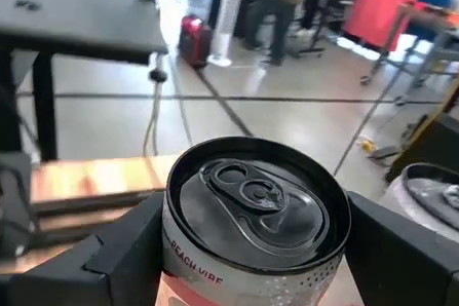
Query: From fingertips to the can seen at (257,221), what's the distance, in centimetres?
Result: 1.6cm
